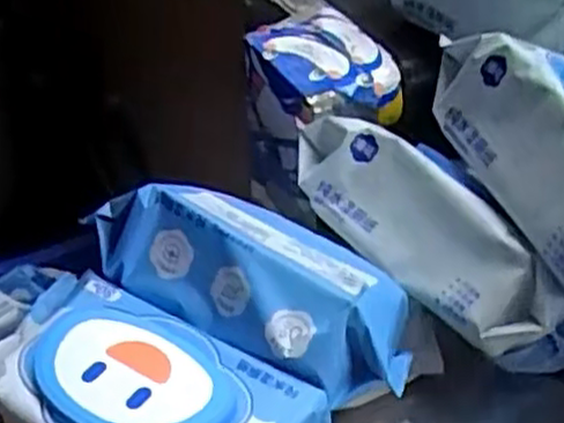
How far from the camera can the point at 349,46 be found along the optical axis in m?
0.587

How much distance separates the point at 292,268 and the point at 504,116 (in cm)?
14.4

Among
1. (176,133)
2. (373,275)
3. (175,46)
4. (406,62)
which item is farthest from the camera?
(176,133)

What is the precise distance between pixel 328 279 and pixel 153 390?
0.354ft

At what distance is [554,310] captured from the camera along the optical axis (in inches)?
16.86

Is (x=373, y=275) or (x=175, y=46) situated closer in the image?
(x=373, y=275)

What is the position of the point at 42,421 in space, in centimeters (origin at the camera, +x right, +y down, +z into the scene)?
(-11.4, 10.0, 38.7)

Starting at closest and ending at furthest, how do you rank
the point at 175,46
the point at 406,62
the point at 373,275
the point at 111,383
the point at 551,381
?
the point at 111,383 < the point at 373,275 < the point at 551,381 < the point at 406,62 < the point at 175,46

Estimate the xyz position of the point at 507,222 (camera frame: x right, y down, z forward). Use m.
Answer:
(0.119, 0.006, 0.441)

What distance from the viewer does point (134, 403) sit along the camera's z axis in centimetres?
38.8

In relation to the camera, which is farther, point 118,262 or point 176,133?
point 176,133

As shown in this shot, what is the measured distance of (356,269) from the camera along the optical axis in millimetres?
444

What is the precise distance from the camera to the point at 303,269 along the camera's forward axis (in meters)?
0.437

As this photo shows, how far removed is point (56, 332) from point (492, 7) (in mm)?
335

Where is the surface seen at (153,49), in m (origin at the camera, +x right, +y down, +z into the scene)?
(-0.168, -0.211, 1.103)

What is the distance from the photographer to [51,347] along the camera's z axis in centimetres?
40.8

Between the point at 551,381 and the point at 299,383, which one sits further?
the point at 551,381

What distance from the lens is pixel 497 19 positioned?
52.6 cm

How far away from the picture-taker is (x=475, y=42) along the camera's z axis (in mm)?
479

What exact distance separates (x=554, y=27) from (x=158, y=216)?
0.257 m

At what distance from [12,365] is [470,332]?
0.780ft

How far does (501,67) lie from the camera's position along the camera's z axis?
0.467m

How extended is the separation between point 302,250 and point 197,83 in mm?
680
